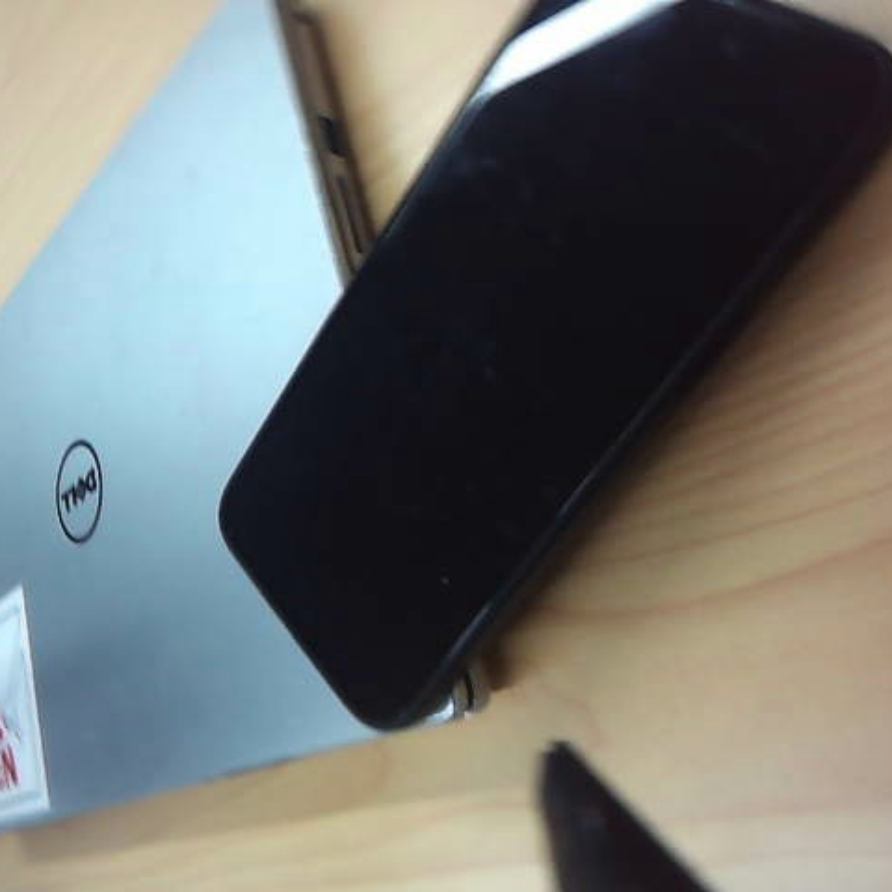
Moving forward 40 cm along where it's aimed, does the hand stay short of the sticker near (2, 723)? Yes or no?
No
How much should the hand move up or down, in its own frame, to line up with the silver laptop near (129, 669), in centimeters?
The gripper's vertical error to the silver laptop near (129, 669), expressed in its own frame, is 13.9 cm down.
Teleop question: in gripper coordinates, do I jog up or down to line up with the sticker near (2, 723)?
In the end effector's frame, the vertical direction toward the sticker near (2, 723) is down.
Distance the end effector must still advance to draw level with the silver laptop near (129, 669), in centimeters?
In the pointing direction, the distance still to close between the jaws and the silver laptop near (129, 669) is 14.6 cm.
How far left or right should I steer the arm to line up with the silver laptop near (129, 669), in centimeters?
For the fingers to line up with the silver laptop near (129, 669), the hand should shift 6.3 cm left.
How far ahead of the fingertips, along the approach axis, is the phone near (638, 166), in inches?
Depth-wise, along the approach, the phone near (638, 166) lies in front of the fingers by 4.2 in.
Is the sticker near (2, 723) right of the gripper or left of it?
The side of the gripper that the sticker near (2, 723) is on is the left.
